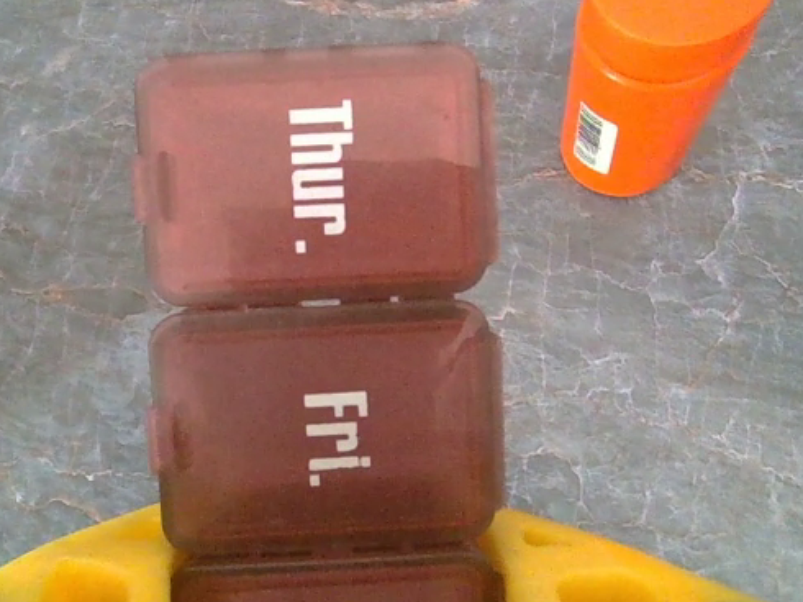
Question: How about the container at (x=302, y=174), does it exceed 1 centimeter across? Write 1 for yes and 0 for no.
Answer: 1

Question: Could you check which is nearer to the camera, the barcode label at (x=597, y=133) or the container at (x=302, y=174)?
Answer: container

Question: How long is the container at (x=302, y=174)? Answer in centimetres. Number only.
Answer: 4.0

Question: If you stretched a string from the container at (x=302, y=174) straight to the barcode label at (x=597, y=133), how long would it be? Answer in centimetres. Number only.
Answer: 19.6

